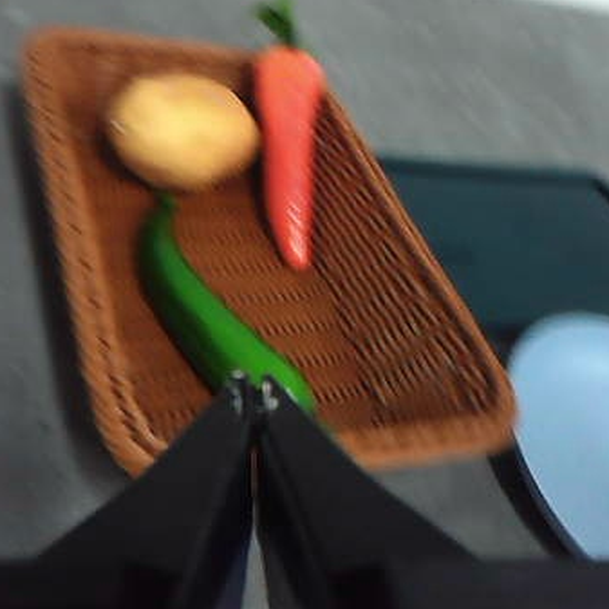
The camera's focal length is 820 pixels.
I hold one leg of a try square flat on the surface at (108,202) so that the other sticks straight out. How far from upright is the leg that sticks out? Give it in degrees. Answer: 1
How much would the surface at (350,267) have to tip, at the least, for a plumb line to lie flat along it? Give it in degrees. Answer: 30
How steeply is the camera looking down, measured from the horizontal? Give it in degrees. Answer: 42
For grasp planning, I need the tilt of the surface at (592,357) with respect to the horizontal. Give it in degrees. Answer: 43
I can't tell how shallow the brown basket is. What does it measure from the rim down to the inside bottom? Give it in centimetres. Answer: 5.0
